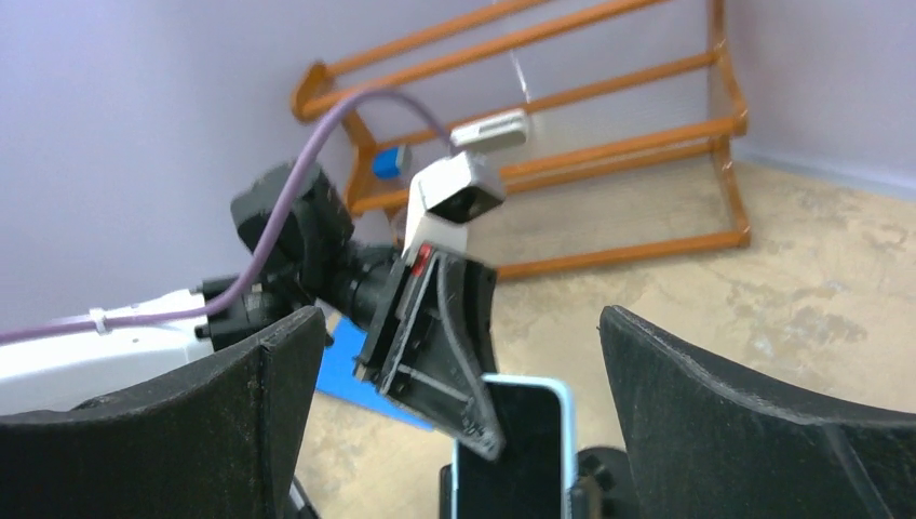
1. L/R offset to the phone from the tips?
right 1.2 inches
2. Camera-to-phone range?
10.4 inches
